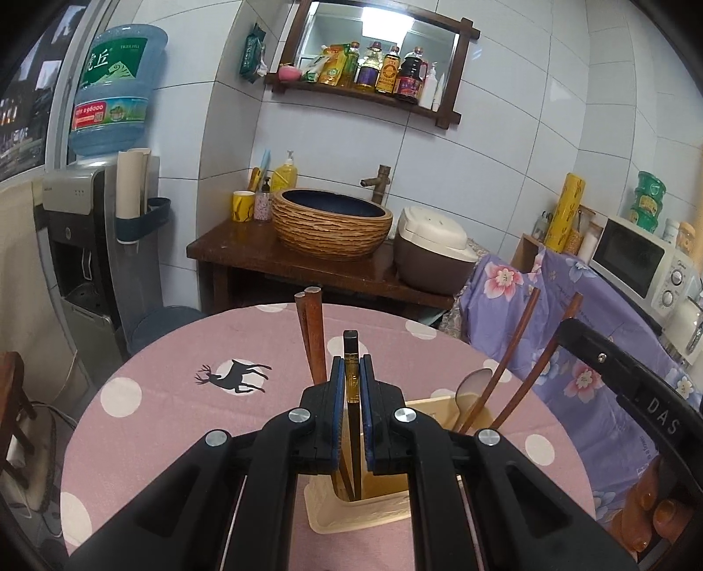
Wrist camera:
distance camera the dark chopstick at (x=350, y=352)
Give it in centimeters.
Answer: 12.4 centimeters
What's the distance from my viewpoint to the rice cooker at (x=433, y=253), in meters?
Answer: 0.641 meters
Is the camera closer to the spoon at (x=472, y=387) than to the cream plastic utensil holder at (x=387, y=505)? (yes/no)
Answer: no
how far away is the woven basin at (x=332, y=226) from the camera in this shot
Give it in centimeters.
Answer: 67.2 centimeters
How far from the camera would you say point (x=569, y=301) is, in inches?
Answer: 29.5 inches
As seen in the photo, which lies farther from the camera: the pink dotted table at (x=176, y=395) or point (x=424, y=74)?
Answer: point (x=424, y=74)
